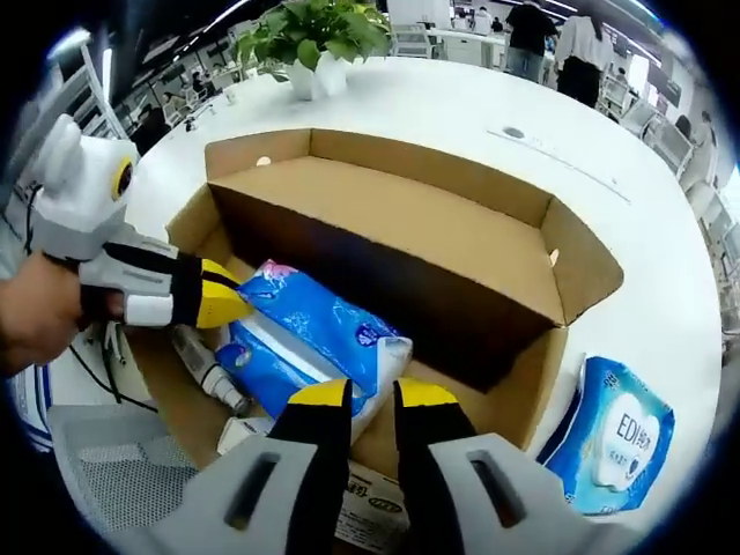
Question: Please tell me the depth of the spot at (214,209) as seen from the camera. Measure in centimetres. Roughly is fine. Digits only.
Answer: 21

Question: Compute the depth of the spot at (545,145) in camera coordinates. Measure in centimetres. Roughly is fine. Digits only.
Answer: 30

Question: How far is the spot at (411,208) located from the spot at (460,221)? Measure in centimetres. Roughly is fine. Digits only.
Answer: 4

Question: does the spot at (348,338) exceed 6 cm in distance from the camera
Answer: yes

